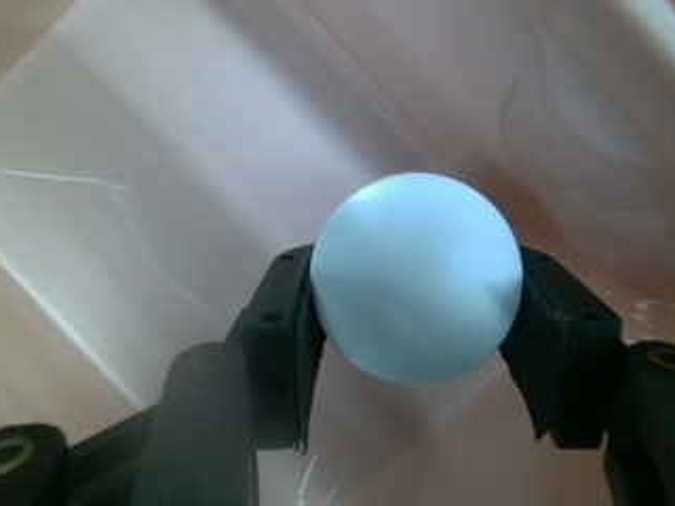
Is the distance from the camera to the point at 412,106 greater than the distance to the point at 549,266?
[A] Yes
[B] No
[A] Yes
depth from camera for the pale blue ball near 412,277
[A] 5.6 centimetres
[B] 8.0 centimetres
[B] 8.0 centimetres
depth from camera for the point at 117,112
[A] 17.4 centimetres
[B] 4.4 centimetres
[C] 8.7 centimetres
[A] 17.4 centimetres
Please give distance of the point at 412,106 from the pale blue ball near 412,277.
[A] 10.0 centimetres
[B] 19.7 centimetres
[A] 10.0 centimetres
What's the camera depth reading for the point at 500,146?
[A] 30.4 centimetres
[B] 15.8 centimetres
[B] 15.8 centimetres
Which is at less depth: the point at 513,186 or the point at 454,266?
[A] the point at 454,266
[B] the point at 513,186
[A] the point at 454,266
